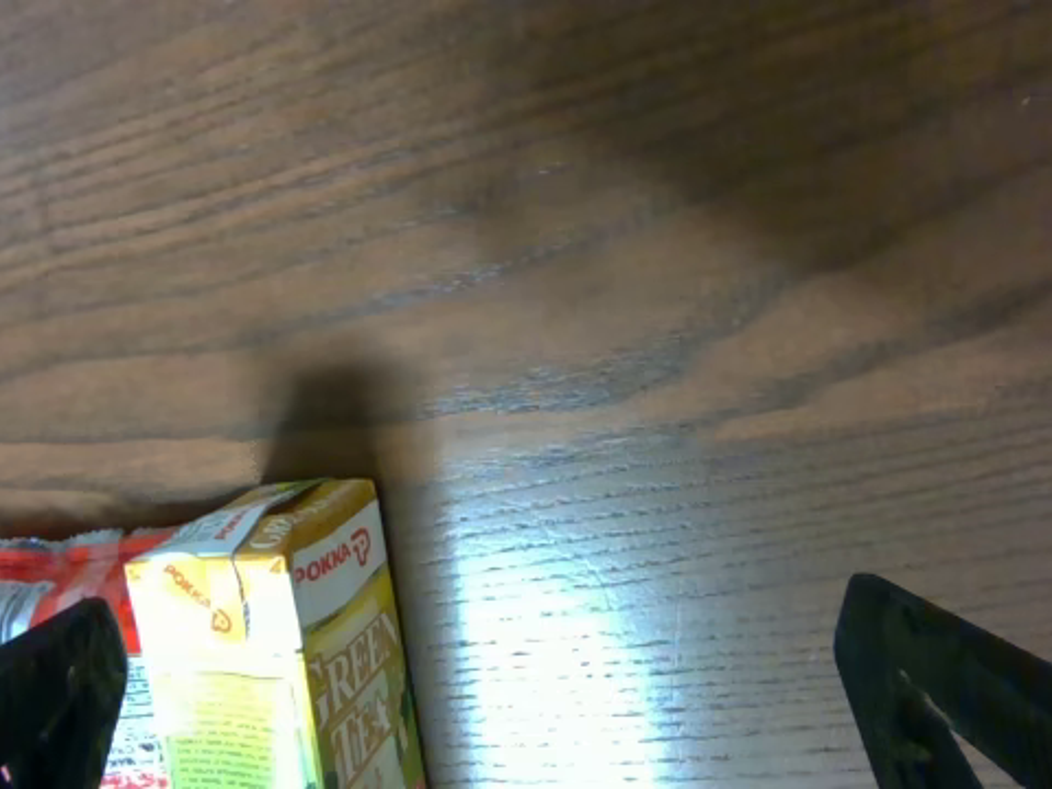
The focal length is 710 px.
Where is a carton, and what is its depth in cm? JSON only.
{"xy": [261, 595], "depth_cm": 14.2}
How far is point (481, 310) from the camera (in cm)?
17.7
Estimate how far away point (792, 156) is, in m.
0.154
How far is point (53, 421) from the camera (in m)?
0.216
